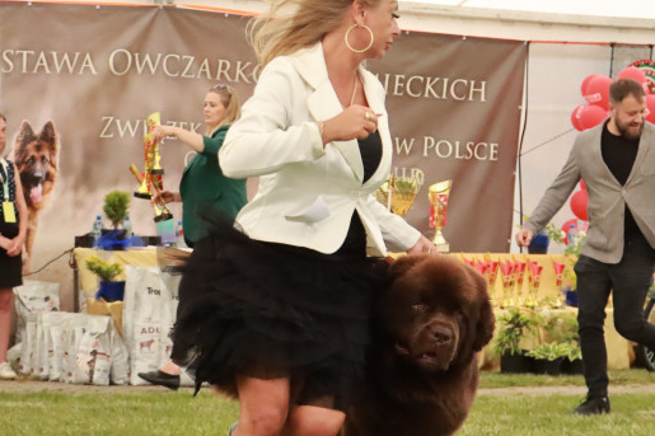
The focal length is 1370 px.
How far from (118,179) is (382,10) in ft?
30.2

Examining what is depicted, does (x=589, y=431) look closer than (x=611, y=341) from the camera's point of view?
Yes

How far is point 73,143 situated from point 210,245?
9.36 meters

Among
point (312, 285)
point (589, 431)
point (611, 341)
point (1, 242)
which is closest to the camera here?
point (312, 285)

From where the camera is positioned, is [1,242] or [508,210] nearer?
[1,242]

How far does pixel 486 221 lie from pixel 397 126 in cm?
136

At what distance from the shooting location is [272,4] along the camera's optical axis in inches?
168

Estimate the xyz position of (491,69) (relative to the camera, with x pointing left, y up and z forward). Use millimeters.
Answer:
(-1725, 1566, 14335)

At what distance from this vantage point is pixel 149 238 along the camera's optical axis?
12273 millimetres

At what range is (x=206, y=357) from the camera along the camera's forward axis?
3822 mm

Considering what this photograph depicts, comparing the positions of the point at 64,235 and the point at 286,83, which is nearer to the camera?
the point at 286,83

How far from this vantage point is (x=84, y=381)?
10.6 m

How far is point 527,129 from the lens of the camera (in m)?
14.4

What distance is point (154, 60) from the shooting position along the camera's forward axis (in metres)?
13.3

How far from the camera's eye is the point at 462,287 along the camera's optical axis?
3963mm

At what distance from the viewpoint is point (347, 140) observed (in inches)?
149

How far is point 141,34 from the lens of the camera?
13212 millimetres

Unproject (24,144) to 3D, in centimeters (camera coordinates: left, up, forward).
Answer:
(282, 69, 1297)

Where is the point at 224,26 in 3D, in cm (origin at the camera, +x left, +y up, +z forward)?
(101, 189, 1355)

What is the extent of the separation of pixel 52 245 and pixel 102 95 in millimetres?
1499

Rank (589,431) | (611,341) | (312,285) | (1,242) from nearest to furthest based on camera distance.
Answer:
(312,285) → (589,431) → (1,242) → (611,341)

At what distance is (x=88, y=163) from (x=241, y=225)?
30.5ft

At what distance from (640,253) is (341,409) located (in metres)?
4.59
